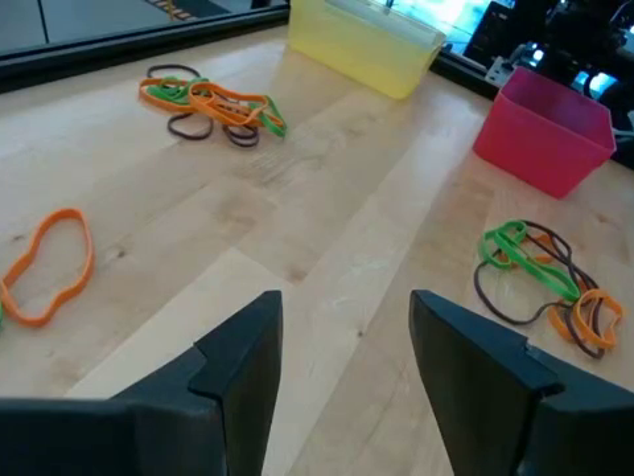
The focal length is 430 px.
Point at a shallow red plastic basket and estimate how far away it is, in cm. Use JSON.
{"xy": [546, 139], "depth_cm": 42.8}
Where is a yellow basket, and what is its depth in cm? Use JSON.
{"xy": [373, 44], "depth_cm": 50.5}
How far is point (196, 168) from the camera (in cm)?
30.6
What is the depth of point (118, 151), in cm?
29.4
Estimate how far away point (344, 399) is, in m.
0.208
